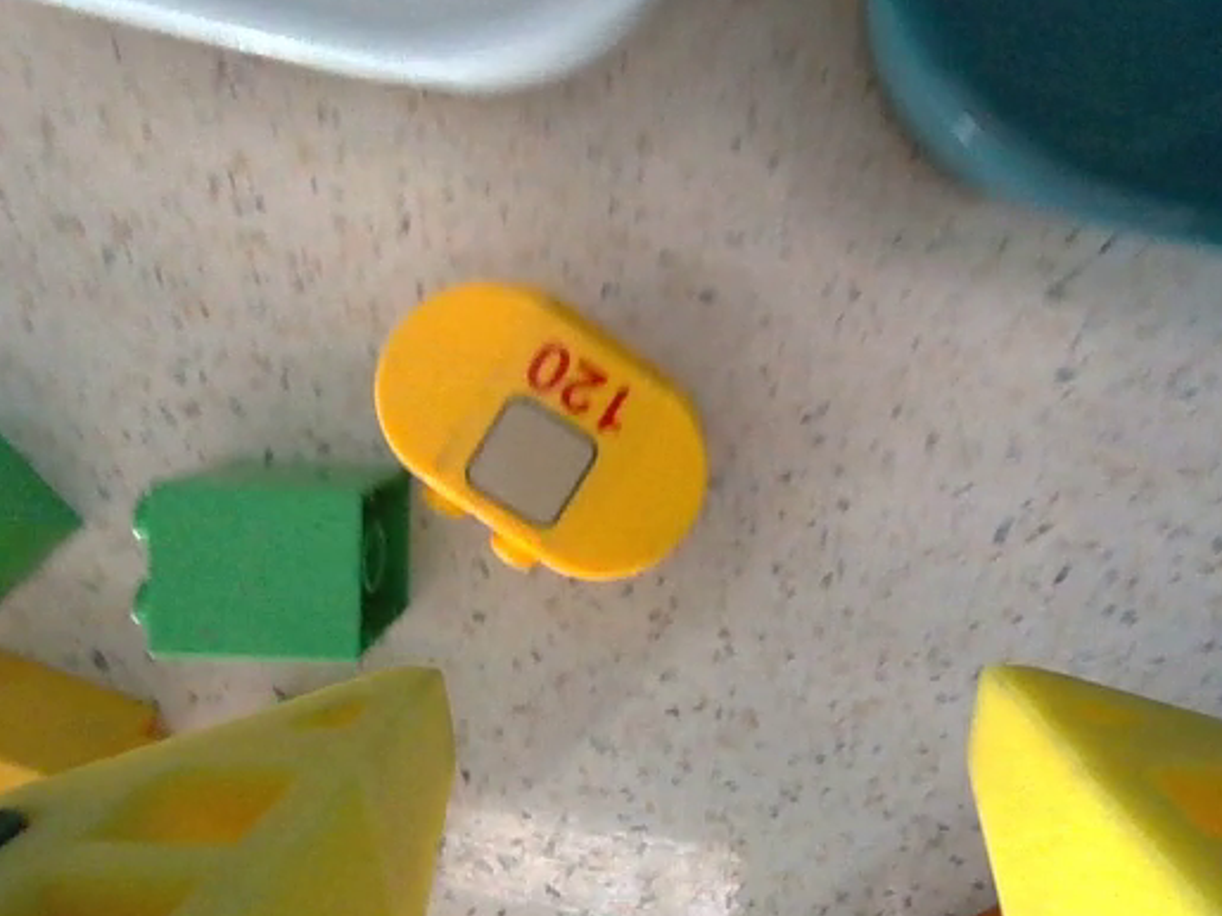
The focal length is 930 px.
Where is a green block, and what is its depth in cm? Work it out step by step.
Position in the image: (266, 561)
Opposite edges: (146, 555), (409, 566)
Size in the image = √((409 − 146)² + (566 − 555)²) = 263 px
Real size ≈ 4.9 cm
Distance = focal length × real size ÷ size in the image = 930 × 4.9 ÷ 263 = 17.3 cm
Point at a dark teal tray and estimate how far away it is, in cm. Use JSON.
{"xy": [1168, 27], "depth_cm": 19.2}
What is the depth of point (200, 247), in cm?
19.3
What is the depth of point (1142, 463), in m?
0.199
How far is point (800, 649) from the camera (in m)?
0.200
